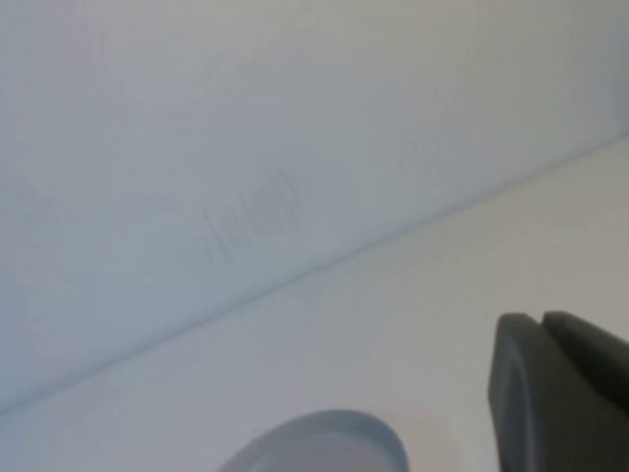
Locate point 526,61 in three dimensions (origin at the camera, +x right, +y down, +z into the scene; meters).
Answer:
(0.247, -0.203, 0.668)

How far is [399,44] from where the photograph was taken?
0.64m

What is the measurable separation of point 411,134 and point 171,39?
0.28m

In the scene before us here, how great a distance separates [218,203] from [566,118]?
421 millimetres

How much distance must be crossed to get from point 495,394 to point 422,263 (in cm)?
55.4

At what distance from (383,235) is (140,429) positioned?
0.35m

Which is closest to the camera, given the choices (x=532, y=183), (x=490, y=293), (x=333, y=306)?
(x=490, y=293)

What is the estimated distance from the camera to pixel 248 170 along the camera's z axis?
668 mm

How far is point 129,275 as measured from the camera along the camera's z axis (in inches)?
27.37

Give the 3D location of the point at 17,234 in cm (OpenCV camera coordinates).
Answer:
(-31.7, -0.9, 65.5)

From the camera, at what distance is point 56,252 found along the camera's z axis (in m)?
0.67

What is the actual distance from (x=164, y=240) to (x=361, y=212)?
0.769 feet

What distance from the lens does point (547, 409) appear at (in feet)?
0.26

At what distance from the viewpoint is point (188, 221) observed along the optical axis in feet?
2.24

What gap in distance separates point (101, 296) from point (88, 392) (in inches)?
4.31

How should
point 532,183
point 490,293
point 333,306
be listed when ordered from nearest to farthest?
1. point 490,293
2. point 333,306
3. point 532,183

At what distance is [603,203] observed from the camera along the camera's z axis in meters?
0.64

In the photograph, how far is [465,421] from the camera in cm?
43.1

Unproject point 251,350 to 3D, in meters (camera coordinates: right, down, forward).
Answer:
(-0.058, 0.114, 0.626)

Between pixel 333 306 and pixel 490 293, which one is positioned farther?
pixel 333 306

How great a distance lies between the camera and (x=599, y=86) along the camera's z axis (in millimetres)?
694
